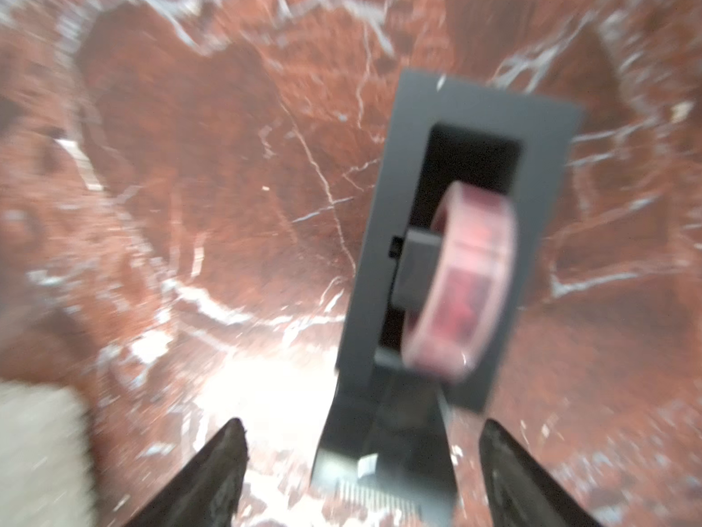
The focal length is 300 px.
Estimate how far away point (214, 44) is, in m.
0.132
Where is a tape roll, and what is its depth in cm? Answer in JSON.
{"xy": [448, 332], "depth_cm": 6.8}
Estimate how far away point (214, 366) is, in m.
0.155
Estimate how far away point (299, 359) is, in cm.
14.9
